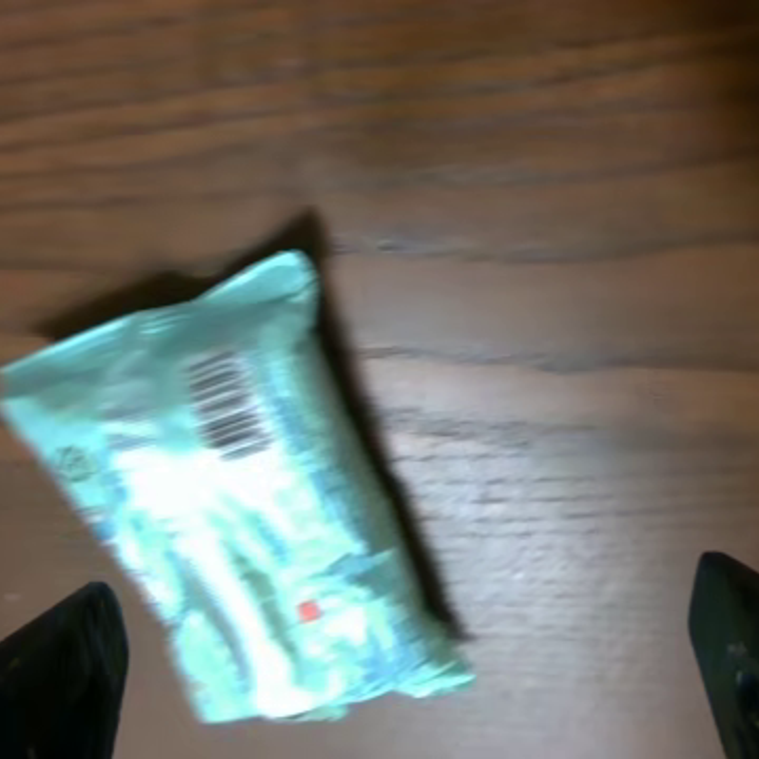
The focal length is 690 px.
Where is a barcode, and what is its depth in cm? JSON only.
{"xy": [230, 429], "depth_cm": 14.8}
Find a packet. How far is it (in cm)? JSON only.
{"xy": [173, 410], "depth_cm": 14.8}
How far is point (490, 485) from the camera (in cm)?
17.2
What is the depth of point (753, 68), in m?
0.12
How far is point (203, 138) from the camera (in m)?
0.15
